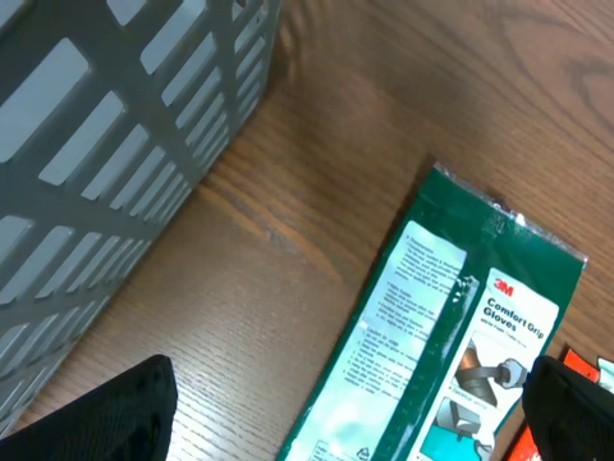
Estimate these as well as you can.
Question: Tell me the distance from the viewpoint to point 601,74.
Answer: 33.2 cm

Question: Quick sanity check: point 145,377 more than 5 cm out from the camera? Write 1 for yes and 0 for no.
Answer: 1

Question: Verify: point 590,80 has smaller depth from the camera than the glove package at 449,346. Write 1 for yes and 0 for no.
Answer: 0

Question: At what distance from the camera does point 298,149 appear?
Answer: 30.5 cm

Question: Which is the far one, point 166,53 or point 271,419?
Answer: point 271,419

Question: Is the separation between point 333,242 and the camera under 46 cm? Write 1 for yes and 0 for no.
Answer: 1

